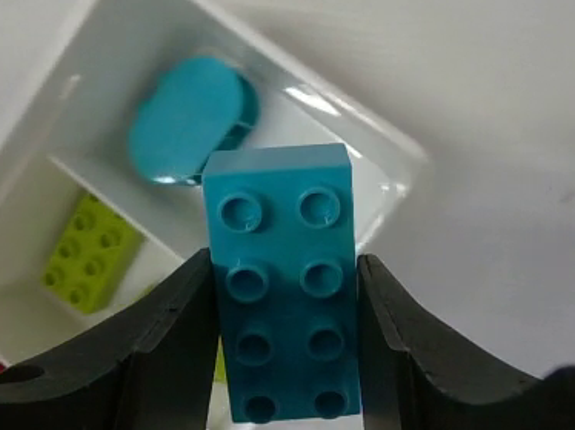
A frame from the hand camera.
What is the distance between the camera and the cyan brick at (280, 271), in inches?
5.2
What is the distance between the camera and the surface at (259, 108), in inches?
11.7
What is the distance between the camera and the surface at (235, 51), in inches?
10.0
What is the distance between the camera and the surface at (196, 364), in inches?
4.5
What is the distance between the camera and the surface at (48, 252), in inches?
12.3
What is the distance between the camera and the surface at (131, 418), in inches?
3.0
